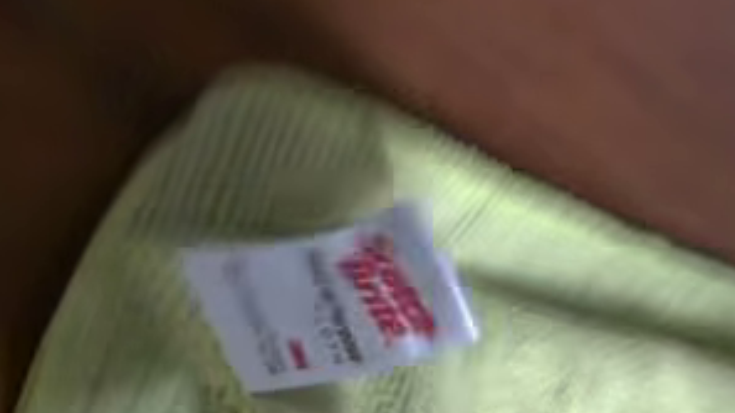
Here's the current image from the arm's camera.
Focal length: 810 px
please estimate depth for pixel (x=374, y=174) Answer: about 15.6 centimeters
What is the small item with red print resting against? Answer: Pale green cloth
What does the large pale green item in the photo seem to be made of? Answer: It seems to be made of ribbed or textured fabric.
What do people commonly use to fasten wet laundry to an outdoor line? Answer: Clothes pegs
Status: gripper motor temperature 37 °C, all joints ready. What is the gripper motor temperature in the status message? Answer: 37 °C
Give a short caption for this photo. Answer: Blurry close-up of a fabric label
Taking the white tag seen at (x=335, y=307) as the closer one, how much farther is pixel (x=607, y=129)? Answer: about 7.6 centimeters
Tell me if pixel (x=87, y=283) is nearer to the camera than 20 centimeters. Answer: yes
